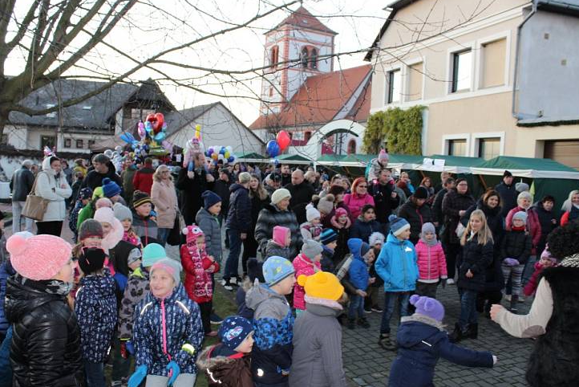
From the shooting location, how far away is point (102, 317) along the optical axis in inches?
148

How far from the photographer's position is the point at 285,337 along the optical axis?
3482mm

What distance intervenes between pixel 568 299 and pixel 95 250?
338 centimetres

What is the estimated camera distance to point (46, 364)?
2764 millimetres

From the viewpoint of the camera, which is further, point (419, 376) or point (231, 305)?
point (231, 305)

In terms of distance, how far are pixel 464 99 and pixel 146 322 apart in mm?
18616

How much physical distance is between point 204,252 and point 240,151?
3038 cm

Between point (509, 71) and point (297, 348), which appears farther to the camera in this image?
point (509, 71)

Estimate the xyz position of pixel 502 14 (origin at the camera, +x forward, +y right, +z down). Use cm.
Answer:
(1757, 765, -645)

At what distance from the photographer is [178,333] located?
3491 millimetres

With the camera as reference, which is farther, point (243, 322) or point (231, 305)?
point (231, 305)

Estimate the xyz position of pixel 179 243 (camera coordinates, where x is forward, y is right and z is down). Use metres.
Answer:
(8.24, -1.88, 0.85)

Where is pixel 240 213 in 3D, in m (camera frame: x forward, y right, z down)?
(8.01, -0.80, 0.33)

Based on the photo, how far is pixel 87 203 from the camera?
22.8 feet

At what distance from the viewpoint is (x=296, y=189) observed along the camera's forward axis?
903cm

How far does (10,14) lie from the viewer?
393cm

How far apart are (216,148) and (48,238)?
1712cm

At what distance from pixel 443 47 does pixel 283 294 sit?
729 inches

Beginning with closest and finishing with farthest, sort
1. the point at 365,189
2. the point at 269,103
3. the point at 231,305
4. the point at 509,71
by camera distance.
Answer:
the point at 269,103
the point at 231,305
the point at 365,189
the point at 509,71

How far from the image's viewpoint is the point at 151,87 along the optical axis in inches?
181

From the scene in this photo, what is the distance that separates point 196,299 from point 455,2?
57.8 ft

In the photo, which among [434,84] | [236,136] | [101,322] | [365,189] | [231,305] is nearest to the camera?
[101,322]

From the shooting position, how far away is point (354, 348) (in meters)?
5.63
